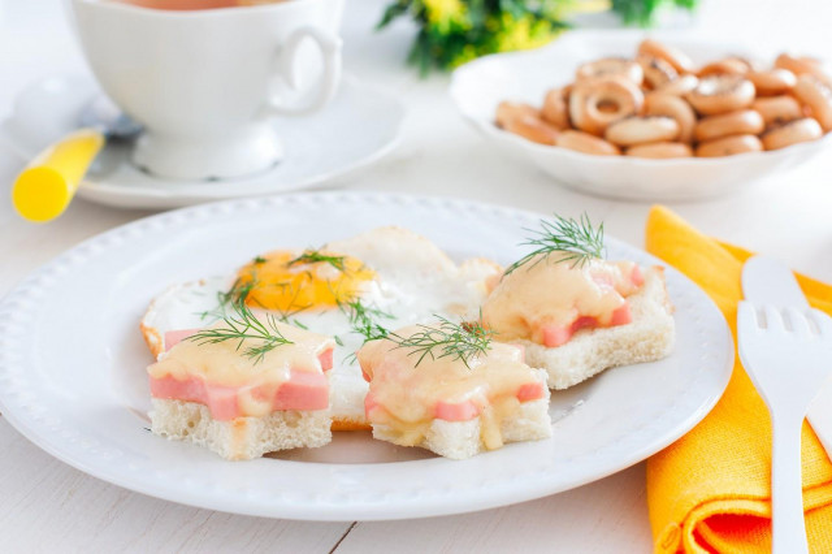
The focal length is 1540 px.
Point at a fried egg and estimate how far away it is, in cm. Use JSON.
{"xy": [334, 299], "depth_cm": 54.1}
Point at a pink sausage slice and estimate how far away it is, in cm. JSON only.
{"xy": [228, 395], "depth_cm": 45.0}
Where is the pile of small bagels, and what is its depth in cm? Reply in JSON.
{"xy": [679, 107], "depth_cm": 68.2}
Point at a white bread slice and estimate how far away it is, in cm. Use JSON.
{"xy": [239, 429], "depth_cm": 45.0}
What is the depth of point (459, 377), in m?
0.456
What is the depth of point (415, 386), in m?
0.455
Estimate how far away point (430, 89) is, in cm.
87.7
